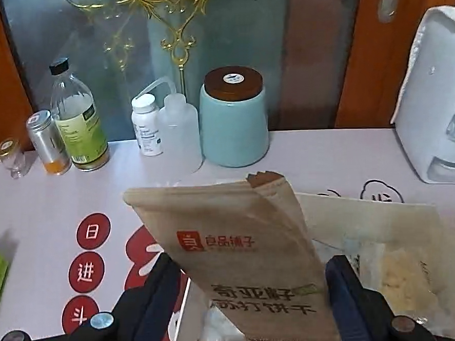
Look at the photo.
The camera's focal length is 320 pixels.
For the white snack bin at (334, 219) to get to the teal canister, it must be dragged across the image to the left.
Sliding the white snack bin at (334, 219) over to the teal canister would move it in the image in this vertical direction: up.
